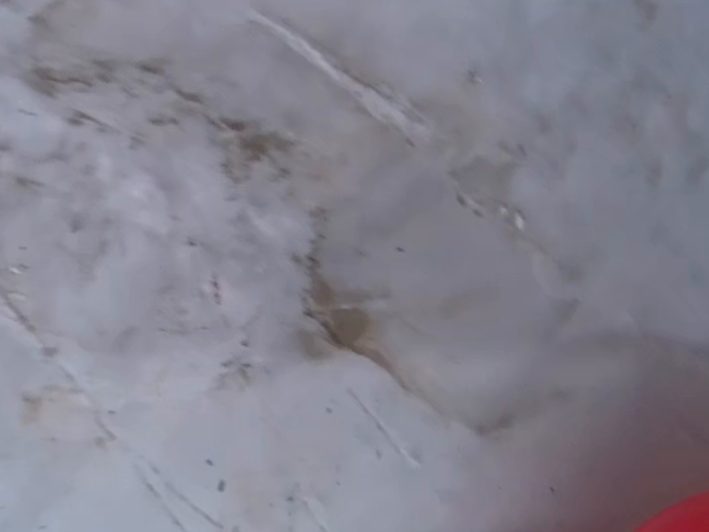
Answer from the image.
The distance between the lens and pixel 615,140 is 23 centimetres.
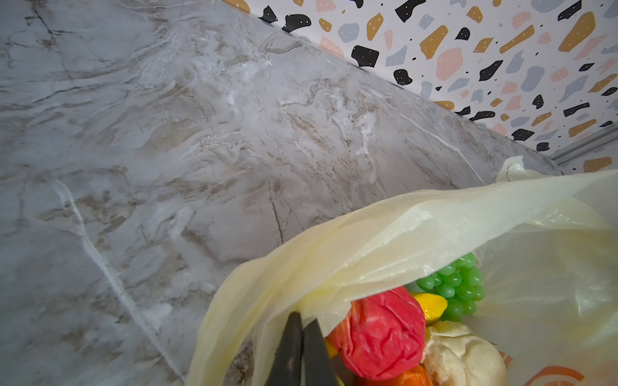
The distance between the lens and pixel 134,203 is 19 centimetres.
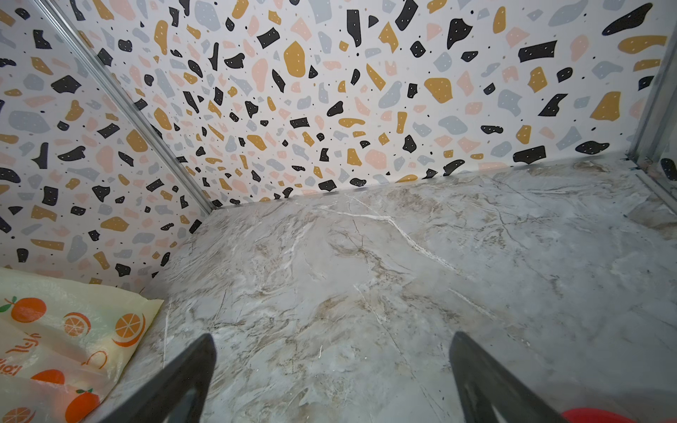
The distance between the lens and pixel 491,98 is 47 centimetres.
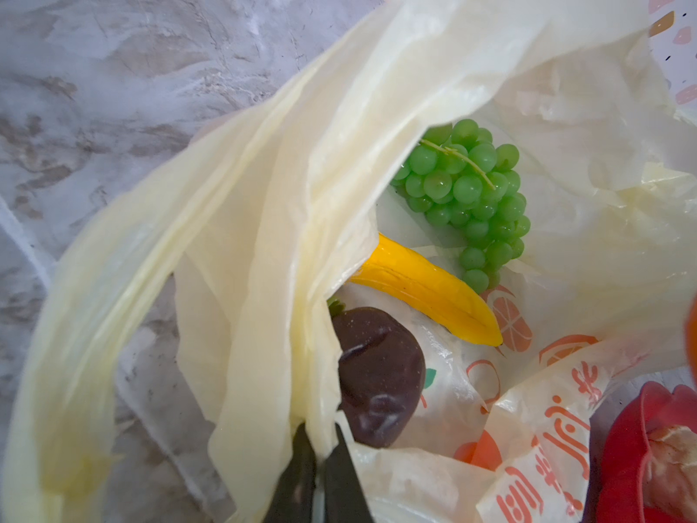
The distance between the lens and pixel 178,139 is 15 centimetres.
